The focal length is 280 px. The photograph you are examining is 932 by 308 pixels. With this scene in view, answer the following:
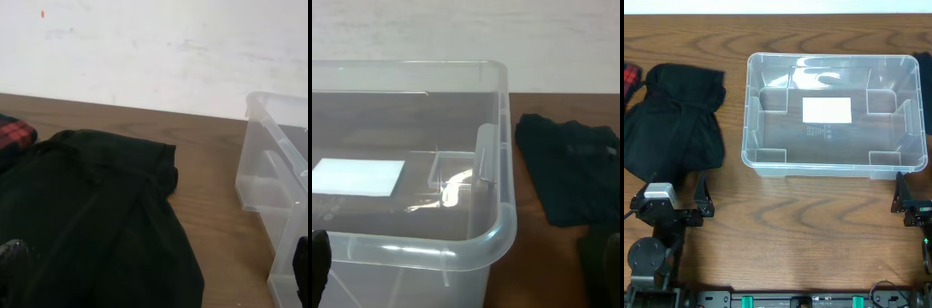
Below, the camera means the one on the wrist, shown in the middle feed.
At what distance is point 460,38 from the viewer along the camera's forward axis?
51.3 cm

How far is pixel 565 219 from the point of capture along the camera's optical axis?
296 mm

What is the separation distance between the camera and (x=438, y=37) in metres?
0.513

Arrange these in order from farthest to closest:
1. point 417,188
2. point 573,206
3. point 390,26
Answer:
point 390,26, point 417,188, point 573,206

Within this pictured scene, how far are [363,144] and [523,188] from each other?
23.2 centimetres

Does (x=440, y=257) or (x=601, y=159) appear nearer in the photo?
(x=440, y=257)

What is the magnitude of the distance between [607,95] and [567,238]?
0.406 m

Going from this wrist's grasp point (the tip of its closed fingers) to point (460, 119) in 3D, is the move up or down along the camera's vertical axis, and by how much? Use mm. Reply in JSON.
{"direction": "up", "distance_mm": 81}

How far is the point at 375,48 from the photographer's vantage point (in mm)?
539

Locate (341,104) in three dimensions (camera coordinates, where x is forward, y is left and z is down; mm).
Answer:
(366, 165, -66)

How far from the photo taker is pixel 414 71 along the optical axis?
34.2 centimetres

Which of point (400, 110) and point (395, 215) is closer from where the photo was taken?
point (395, 215)

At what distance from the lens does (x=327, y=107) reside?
371 millimetres

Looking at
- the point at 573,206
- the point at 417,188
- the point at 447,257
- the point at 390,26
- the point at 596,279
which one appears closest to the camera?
the point at 447,257

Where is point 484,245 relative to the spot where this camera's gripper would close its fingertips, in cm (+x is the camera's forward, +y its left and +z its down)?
(3.9, -0.9, 1.0)

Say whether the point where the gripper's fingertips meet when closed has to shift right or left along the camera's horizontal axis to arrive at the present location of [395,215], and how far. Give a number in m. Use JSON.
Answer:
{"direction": "left", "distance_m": 0.079}

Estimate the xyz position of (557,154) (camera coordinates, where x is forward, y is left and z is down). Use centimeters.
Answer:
(36.0, -11.9, 0.1)

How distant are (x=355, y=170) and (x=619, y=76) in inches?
20.71

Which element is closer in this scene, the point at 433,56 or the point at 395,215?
the point at 395,215

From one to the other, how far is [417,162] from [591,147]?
232 millimetres

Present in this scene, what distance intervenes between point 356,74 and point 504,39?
299 millimetres

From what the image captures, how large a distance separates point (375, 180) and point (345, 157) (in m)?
0.074

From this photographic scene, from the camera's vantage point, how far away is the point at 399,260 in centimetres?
14.0

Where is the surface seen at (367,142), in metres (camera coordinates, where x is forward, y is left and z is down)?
(0.396, 0.141, -0.016)

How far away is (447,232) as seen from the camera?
290 mm

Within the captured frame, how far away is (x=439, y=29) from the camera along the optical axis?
50.5 centimetres

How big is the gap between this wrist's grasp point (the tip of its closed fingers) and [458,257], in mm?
46
